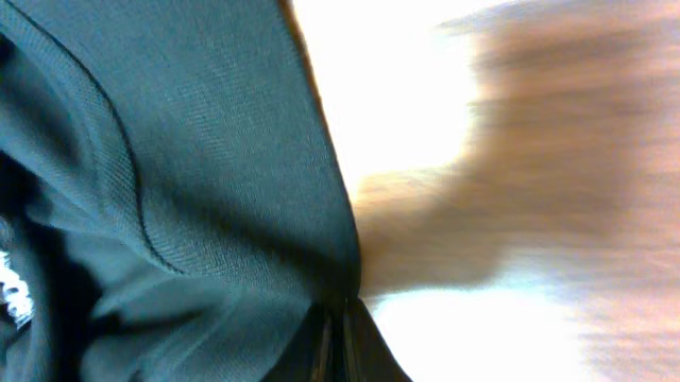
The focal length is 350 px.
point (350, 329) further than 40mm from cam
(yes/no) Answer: Yes
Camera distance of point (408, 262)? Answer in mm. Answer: 95mm
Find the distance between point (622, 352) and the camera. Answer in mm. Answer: 84mm
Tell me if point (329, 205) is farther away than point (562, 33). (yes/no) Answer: Yes
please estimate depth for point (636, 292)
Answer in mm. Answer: 78mm
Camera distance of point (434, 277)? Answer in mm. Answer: 94mm
